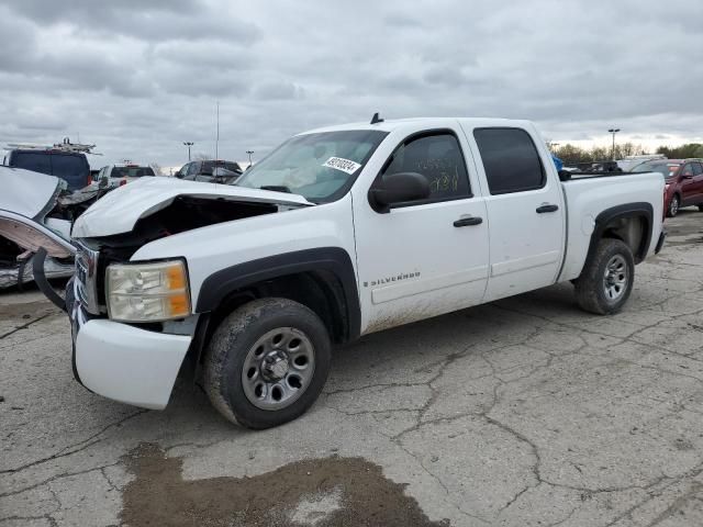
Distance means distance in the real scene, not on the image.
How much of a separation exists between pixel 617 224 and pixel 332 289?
3.50m

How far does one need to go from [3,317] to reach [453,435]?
540 cm

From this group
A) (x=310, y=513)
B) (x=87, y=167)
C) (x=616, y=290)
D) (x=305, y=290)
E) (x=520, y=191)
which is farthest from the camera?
(x=87, y=167)

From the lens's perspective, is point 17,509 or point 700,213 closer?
point 17,509

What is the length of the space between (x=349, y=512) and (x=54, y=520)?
136cm

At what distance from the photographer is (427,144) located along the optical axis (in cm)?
436

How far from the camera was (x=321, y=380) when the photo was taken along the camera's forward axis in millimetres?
3701

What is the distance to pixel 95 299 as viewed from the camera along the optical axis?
3273mm

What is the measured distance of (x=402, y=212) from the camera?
13.1ft

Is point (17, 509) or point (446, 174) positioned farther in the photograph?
point (446, 174)

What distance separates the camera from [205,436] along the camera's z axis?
354cm

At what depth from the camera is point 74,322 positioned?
12.0 feet

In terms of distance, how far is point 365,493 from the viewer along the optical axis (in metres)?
2.90

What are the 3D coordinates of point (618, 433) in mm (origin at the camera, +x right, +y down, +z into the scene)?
(1532, 972, 3412)

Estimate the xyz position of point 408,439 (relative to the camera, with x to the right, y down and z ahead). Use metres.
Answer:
(0.32, 1.01, 3.41)

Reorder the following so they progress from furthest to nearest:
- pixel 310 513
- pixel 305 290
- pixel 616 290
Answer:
pixel 616 290 → pixel 305 290 → pixel 310 513

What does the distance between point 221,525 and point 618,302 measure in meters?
4.56

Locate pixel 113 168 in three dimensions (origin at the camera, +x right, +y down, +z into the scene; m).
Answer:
(-8.71, -3.48, 21.83)

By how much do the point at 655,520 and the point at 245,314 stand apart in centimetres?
225

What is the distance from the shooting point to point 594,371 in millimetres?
4348

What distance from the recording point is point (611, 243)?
5.66 m

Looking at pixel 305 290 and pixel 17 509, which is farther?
pixel 305 290

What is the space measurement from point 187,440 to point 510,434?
188 centimetres
